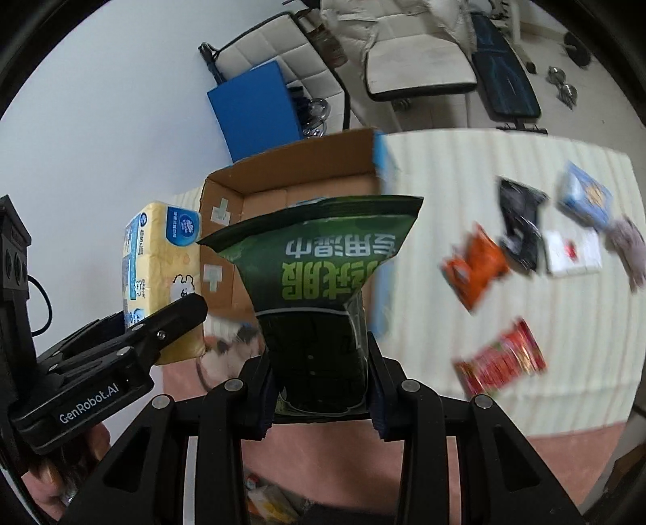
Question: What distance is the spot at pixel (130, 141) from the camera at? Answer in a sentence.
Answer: It's 495 mm away.

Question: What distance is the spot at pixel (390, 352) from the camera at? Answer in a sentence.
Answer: It's 331 mm away.

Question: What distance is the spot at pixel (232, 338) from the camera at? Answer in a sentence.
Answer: It's 471 mm away.

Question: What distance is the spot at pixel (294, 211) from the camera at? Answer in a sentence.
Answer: It's 76 mm away.

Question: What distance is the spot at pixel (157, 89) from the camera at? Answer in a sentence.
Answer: It's 514 mm away.

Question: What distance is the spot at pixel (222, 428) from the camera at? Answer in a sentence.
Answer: It's 55 mm away.

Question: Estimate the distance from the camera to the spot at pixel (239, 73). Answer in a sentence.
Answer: The camera is 699 mm from the spot at pixel (239, 73).

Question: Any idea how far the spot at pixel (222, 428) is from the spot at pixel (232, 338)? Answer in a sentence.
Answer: I get 452 mm.

